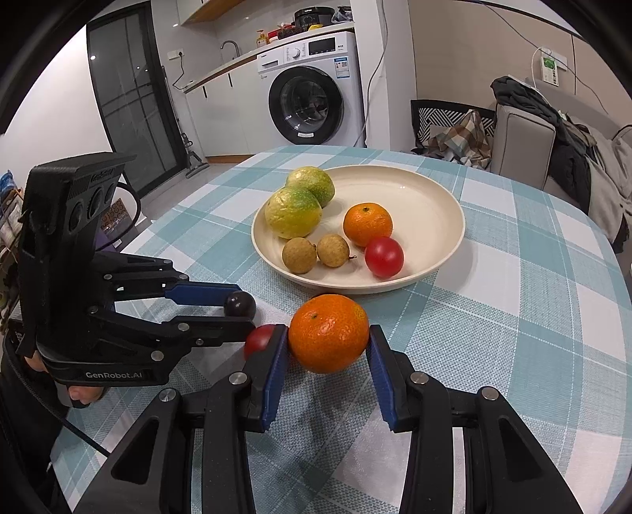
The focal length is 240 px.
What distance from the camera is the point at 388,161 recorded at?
349 millimetres

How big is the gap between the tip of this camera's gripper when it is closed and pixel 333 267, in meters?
0.07

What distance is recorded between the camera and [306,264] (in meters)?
0.18

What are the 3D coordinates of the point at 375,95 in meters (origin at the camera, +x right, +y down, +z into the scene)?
(0.217, -0.807, 0.870)

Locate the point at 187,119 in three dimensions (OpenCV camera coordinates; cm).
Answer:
(-129.6, -142.4, 161.8)

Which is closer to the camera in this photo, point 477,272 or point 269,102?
point 477,272

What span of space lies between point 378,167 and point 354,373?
0.24m

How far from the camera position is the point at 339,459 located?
4.00 inches

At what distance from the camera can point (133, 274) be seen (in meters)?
0.14

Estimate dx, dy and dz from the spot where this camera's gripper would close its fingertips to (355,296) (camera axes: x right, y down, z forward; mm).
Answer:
(19, -19, 48)

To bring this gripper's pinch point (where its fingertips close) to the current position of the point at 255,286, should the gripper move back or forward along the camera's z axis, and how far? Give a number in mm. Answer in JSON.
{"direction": "forward", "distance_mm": 70}

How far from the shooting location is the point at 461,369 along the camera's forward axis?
0.12 m

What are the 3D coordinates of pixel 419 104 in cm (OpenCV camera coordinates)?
(54.8, -101.0, 111.4)

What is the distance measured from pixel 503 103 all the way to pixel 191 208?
105.0 cm

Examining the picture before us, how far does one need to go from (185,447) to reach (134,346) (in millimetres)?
66

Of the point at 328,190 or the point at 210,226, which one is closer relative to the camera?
the point at 328,190

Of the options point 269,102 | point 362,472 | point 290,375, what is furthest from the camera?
point 269,102

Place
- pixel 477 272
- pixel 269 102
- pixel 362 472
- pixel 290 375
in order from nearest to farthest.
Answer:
pixel 362 472 → pixel 290 375 → pixel 477 272 → pixel 269 102

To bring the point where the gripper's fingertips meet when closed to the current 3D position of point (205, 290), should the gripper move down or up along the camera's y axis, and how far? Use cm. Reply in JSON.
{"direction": "up", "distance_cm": 2.4}

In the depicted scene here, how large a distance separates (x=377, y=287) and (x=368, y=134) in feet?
3.75

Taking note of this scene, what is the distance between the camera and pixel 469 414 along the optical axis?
6.2 centimetres

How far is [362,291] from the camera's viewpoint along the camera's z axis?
15.6cm

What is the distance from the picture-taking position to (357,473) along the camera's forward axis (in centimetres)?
9.5

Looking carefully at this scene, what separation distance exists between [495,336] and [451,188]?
0.21m

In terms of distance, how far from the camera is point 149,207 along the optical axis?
5.335ft

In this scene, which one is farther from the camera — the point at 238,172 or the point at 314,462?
the point at 238,172

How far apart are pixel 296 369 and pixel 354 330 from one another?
0.204ft
